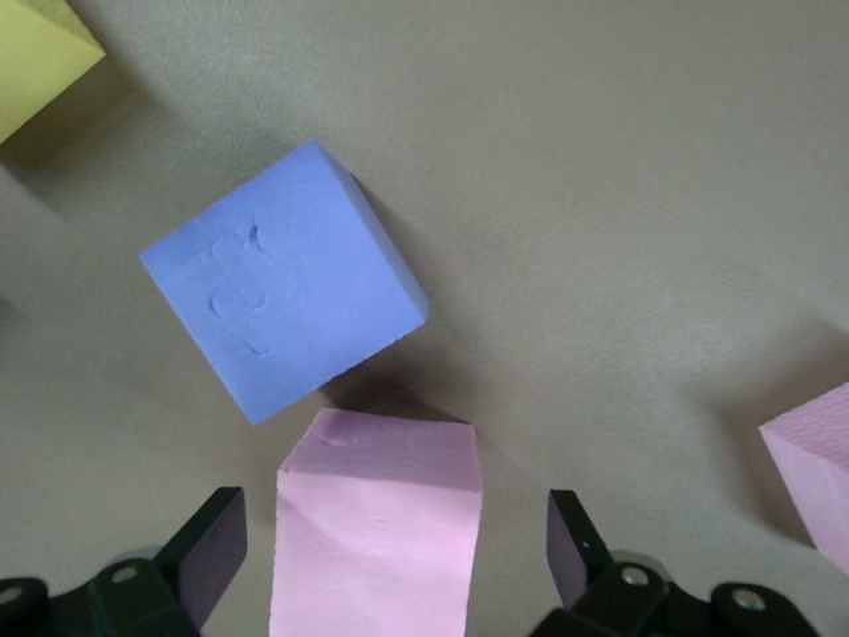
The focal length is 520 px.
between the pink block near <381, 494> and the purple block near <287, 282>, the one farther from the fingertips is the purple block.
To line up with the gripper, the yellow block near <48, 47> must be moved to the right in this image.
For the pink block near <381, 494> versus the yellow block near <48, 47> in the camera frame, the vertical direction is down.
